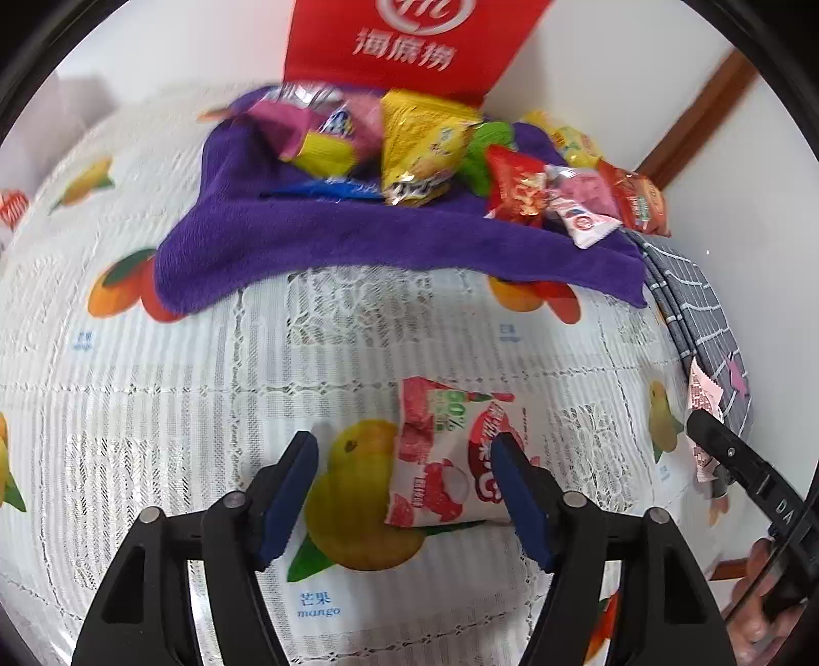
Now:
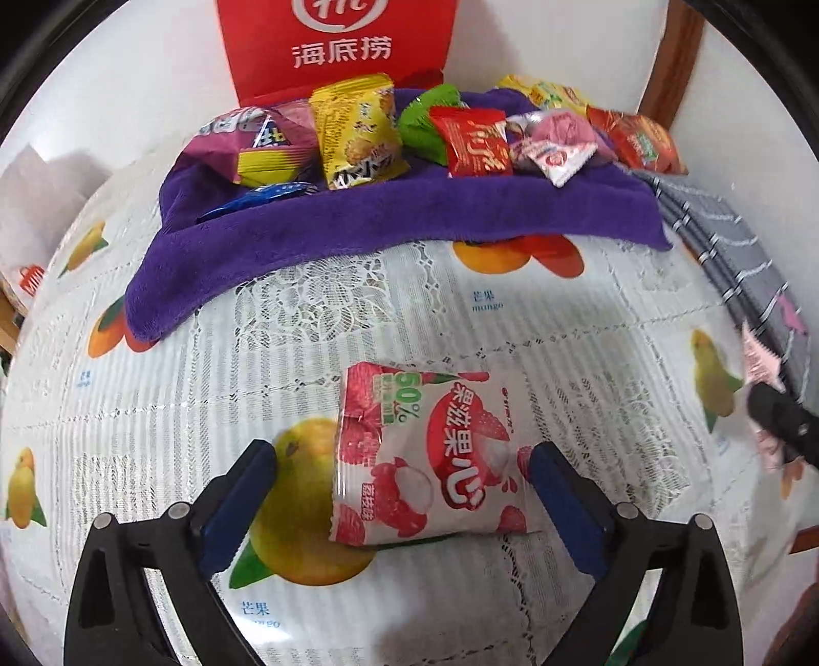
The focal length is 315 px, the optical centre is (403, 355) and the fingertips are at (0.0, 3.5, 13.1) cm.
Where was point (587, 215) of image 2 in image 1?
[591, 272]
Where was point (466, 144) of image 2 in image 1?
[511, 188]
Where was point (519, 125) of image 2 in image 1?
[549, 174]
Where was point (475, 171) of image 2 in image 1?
[513, 215]
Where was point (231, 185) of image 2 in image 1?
[276, 160]
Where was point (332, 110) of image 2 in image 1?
[410, 123]
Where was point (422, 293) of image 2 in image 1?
[461, 318]
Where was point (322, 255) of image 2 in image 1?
[378, 263]
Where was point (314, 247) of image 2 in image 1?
[373, 253]
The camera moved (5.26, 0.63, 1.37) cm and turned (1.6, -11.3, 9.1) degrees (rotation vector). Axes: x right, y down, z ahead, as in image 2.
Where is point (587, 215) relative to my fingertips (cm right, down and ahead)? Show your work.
In image 1: (591, 272)
Lens distortion: noticeable, but triangulation still works here
With the camera's turn undone = (591, 272) rotated by (-1.6, 11.3, -9.1) degrees = (667, 232)
Disparity in x = 667 - 587 = 80 px
Pixels from centre = 667 - 403 = 264 px
Depth = (focal length × move right - pixels from centre × move ahead) / disparity = (315 × 5.26 - 264 × 1.37) / 80 = (1656.9 - 361.68) / 80 = 1295.22 / 80 = 16.2 cm
Right of the camera ≈ 11.8 cm
Down from the camera ≈ -9.0 cm
From the fingertips = (right, down, depth) - fingertips = (11.8, -9.0, 16.2) - (0.0, 3.5, 13.1) = (11.8, -12.5, 3.1) cm
Would the fingertips close on that exact spot? no
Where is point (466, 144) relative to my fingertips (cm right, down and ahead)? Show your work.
In image 1: (511, 188)
Lens distortion: noticeable, but triangulation still works here
With the camera's turn undone = (511, 188) rotated by (-1.6, 11.3, -9.1) degrees = (553, 165)
Disparity in x = 553 - 466 = 87 px
Pixels from centre = 553 - 403 = 150 px
Depth = (focal length × move right - pixels from centre × move ahead) / disparity = (315 × 5.26 - 150 × 1.37) / 87 = (1656.9 - 205.5) / 87 = 1451.4 / 87 = 16.7 cm
Right of the camera ≈ 4.0 cm
Down from the camera ≈ -13.6 cm
From the fingertips = (right, down, depth) - fingertips = (4.0, -13.6, 16.7) - (0.0, 3.5, 13.1) = (4.0, -17.1, 3.6) cm
Would the fingertips close on that exact spot? no
